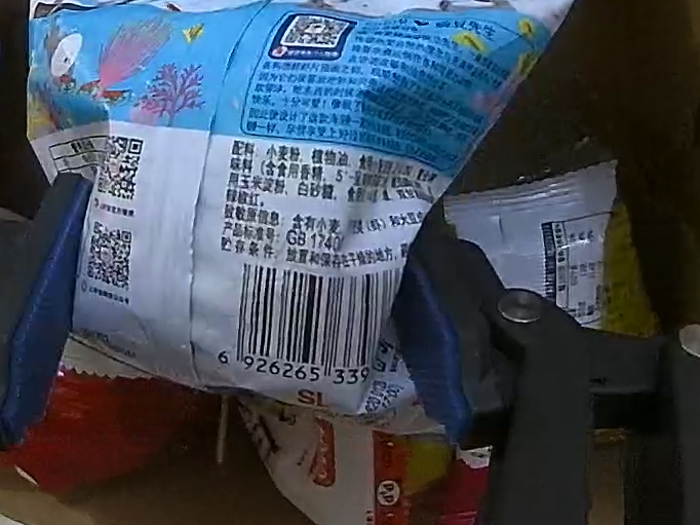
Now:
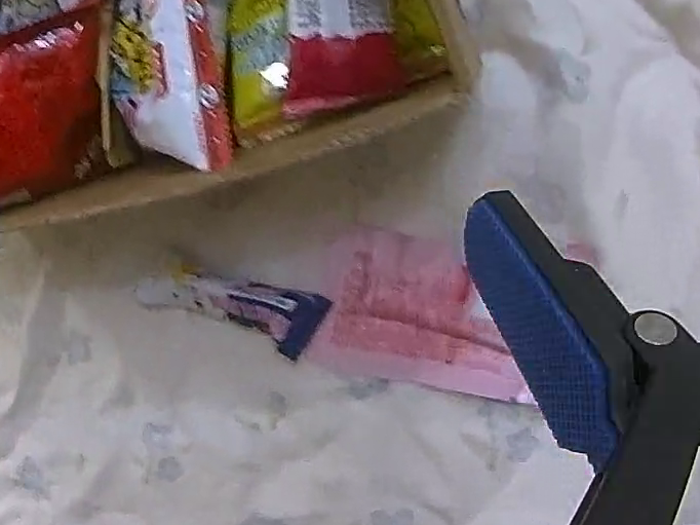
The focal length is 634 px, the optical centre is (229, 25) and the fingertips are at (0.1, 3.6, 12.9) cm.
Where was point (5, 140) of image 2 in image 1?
[65, 430]
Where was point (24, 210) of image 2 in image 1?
[82, 504]
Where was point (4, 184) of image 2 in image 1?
[62, 477]
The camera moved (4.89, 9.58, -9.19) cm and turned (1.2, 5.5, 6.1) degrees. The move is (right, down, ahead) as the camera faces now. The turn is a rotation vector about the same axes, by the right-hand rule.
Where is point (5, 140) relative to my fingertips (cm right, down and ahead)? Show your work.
Match in image 1: (65, 430)
Lens distortion: too large to triangulate
Depth: about 25.1 cm
Right of the camera: about -9.4 cm
Down from the camera: about 4.8 cm
Offset = (right, down, depth) - fingertips = (-9.4, 4.8, 25.1) - (0.1, 3.6, 12.9) = (-9.5, 1.2, 12.2) cm
Between the fingers? no
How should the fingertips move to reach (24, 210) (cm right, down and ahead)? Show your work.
Match in image 1: (82, 504)
Lens distortion: too large to triangulate
Depth: about 25.3 cm
Right of the camera: about -8.8 cm
Down from the camera: about 7.9 cm
Offset = (right, down, depth) - fingertips = (-8.8, 7.9, 25.3) - (0.1, 3.6, 12.9) = (-8.9, 4.3, 12.4) cm
Between the fingers? no
